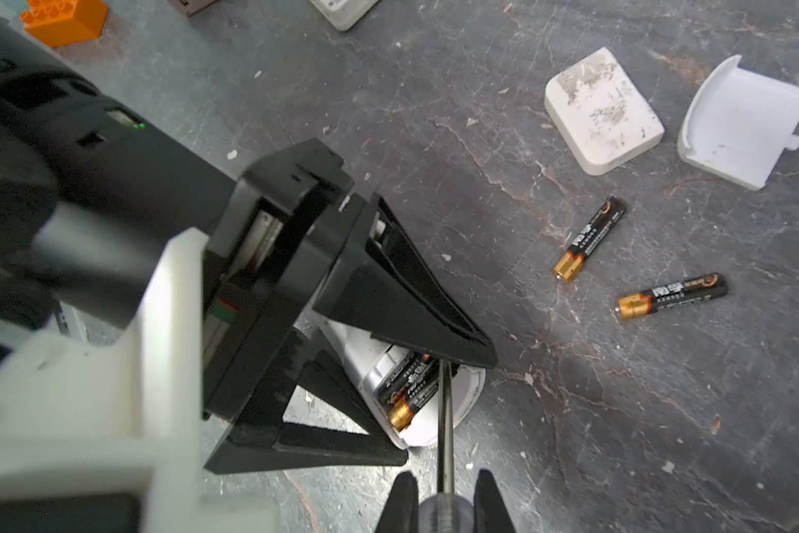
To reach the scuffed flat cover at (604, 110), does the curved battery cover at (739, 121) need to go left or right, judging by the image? left
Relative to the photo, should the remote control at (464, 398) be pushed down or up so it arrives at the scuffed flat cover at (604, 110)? up
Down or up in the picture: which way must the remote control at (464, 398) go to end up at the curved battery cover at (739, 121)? up
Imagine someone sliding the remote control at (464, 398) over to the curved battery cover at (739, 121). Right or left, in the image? right
